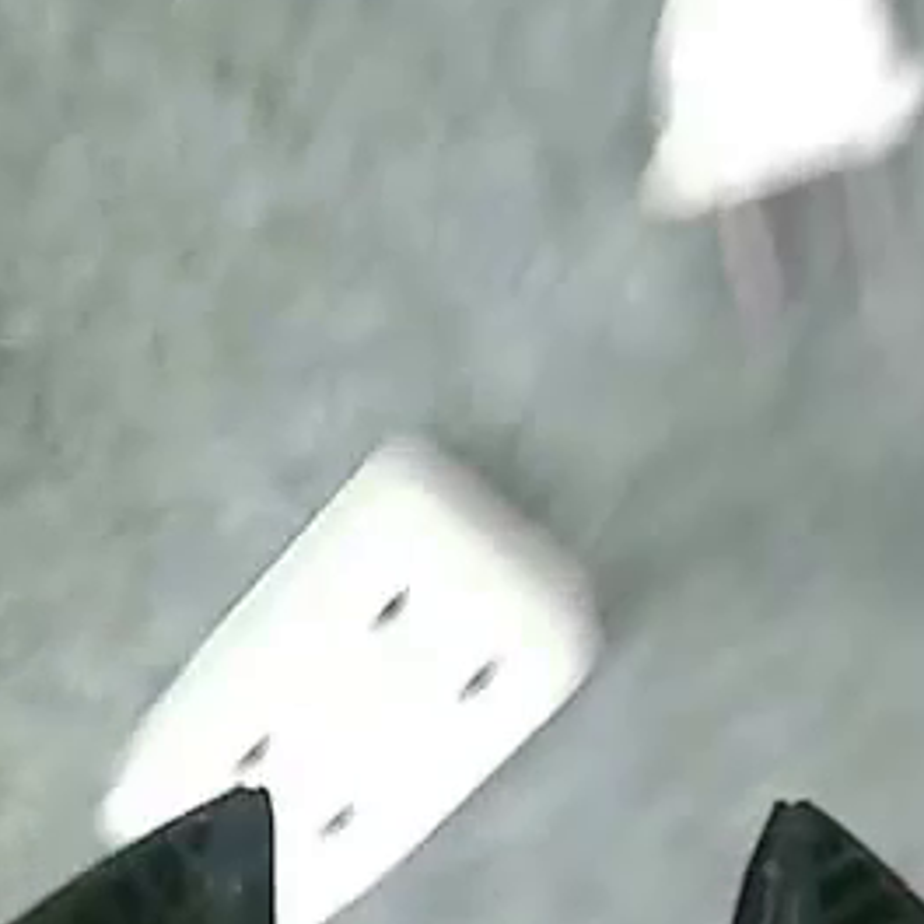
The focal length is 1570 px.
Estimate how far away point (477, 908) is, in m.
0.197
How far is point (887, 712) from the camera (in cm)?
18.5
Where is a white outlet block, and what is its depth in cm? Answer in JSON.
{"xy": [358, 666], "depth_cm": 16.7}
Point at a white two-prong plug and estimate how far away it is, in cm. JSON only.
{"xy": [778, 54], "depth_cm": 15.2}
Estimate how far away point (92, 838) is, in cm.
19.3
